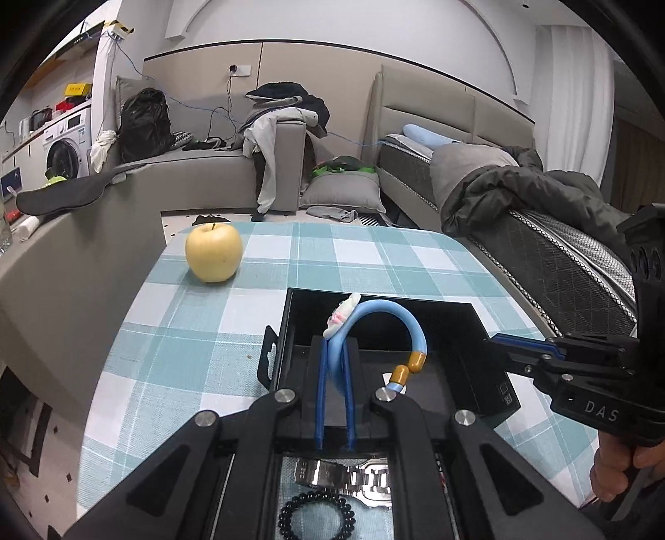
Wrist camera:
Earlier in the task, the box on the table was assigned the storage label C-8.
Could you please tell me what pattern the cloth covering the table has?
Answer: A checked pattern
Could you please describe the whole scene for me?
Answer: A gripper is reaching over a covered table that holds a piece of fruit, an open box, a metal watch-like band and a beaded bracelet. Behind the table is a lived-in room with a bed, upholstered seating piled with clothes and a backpack, and a washing machine off to the left.
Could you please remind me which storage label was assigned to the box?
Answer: The box was assigned the storage label C-8.
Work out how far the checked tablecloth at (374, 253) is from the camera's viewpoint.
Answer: roughly 41.8 cm
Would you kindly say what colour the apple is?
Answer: Pale yellow
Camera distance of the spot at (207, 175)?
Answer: roughly 107.6 cm
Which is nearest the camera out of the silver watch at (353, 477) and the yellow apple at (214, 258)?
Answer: the silver watch
